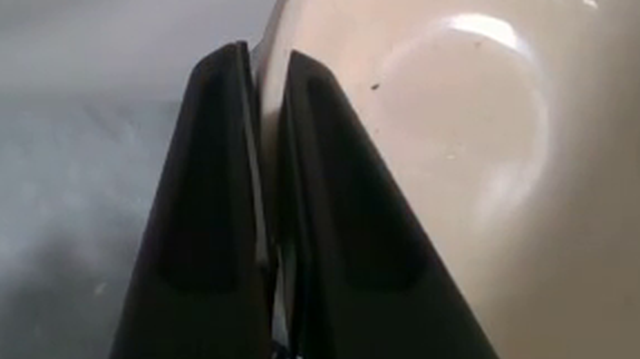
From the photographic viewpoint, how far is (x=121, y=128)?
2.460 ft

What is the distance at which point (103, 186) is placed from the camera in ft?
2.43

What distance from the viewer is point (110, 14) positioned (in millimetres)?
419

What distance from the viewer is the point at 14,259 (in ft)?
2.31

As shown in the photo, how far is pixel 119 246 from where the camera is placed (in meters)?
0.75

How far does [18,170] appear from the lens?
70.5 centimetres

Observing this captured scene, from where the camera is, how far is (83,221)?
73.3 cm

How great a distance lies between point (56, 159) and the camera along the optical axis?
2.364 feet
